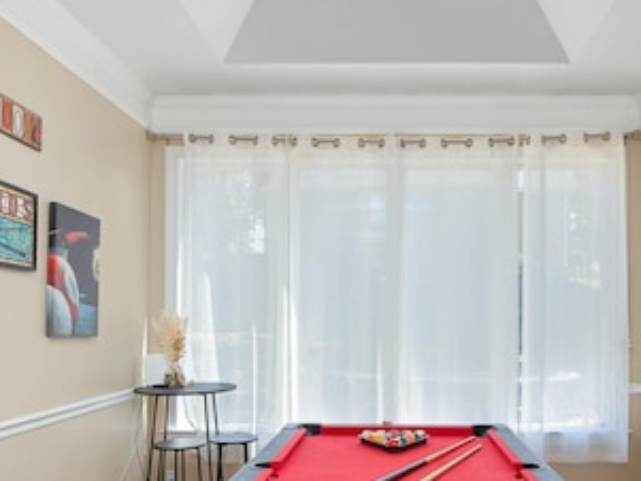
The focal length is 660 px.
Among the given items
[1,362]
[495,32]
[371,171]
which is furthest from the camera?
[371,171]

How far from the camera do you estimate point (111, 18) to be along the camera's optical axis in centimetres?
328

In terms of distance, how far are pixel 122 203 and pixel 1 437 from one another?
1690 millimetres

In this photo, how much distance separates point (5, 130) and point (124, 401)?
1.72m

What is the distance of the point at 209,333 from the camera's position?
13.7 feet

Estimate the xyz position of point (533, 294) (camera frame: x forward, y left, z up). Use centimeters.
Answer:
(401, -134, -34)

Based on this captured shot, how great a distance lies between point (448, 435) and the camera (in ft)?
9.82

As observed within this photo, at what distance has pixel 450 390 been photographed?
3999 millimetres

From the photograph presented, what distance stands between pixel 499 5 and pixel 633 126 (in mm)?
1337

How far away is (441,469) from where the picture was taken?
227 cm

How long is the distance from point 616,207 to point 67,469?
3.44 meters

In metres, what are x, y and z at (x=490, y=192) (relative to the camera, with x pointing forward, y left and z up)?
(4.13, -1.09, 0.30)

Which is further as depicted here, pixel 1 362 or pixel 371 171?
pixel 371 171

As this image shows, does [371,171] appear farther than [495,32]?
Yes

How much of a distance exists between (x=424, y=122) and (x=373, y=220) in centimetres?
71

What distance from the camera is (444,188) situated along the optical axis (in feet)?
13.7

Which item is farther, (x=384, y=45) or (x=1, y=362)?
(x=384, y=45)

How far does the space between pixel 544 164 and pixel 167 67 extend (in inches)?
91.1

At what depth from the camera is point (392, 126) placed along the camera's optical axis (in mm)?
4281

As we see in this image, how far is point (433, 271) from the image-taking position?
4.10m

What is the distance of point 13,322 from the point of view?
2800mm

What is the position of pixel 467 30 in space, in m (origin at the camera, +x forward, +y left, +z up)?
(3.58, -0.79, 1.10)

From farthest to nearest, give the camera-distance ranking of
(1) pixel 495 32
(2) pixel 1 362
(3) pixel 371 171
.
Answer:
(3) pixel 371 171 > (1) pixel 495 32 > (2) pixel 1 362
